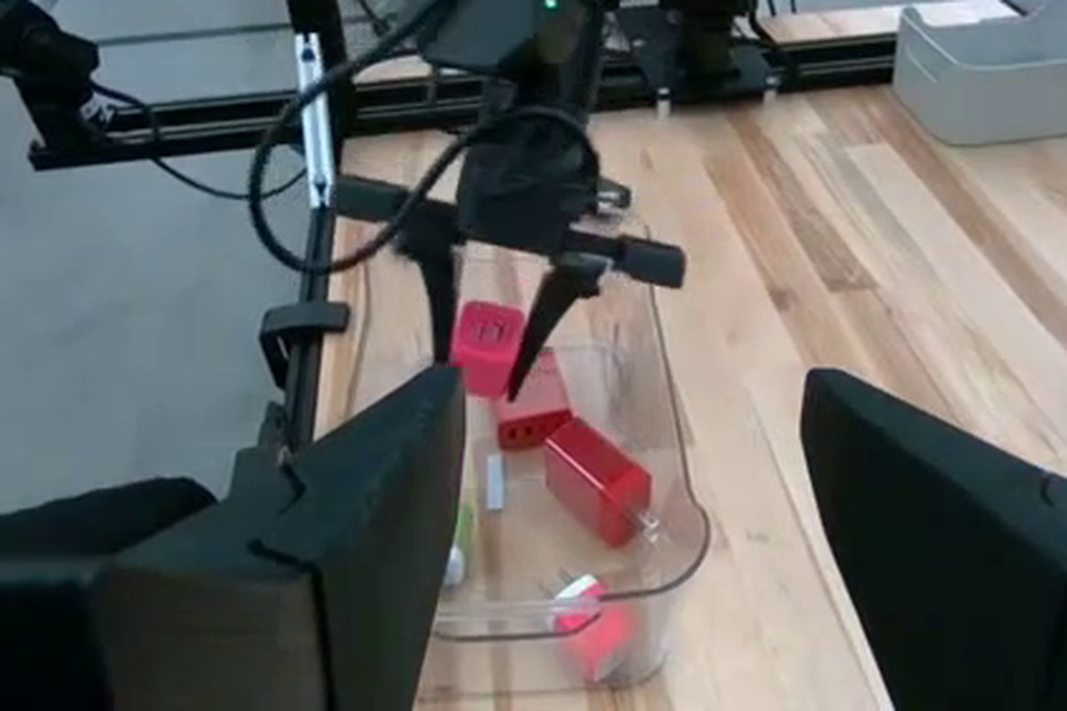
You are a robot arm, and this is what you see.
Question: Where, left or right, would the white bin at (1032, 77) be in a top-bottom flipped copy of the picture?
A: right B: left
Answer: A

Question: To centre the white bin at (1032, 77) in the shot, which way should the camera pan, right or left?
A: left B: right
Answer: B

